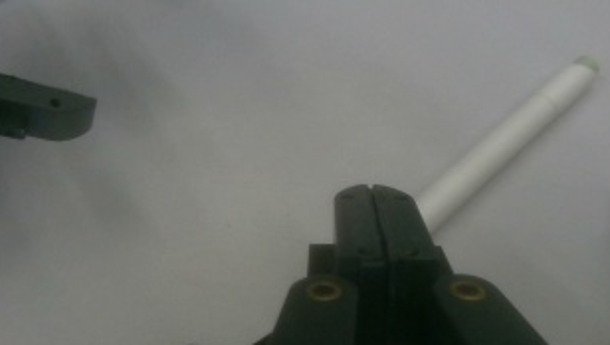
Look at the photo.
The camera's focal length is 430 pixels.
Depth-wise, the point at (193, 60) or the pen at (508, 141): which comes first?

the pen at (508, 141)

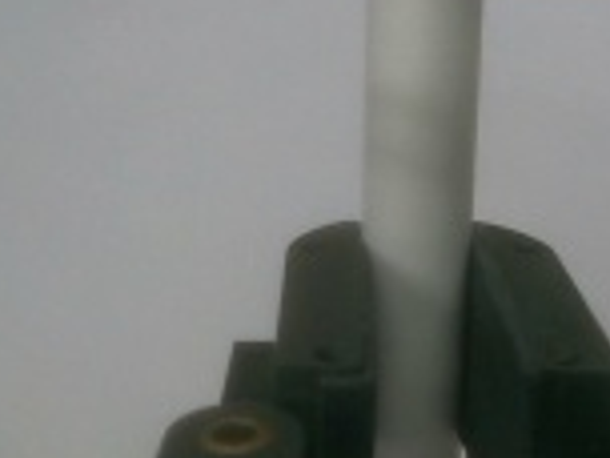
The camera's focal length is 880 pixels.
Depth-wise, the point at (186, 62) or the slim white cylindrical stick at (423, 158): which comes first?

the slim white cylindrical stick at (423, 158)

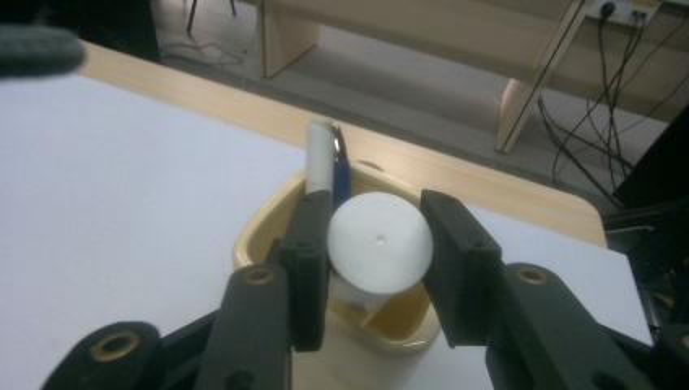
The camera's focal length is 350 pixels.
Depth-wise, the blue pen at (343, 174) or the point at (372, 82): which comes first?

the blue pen at (343, 174)

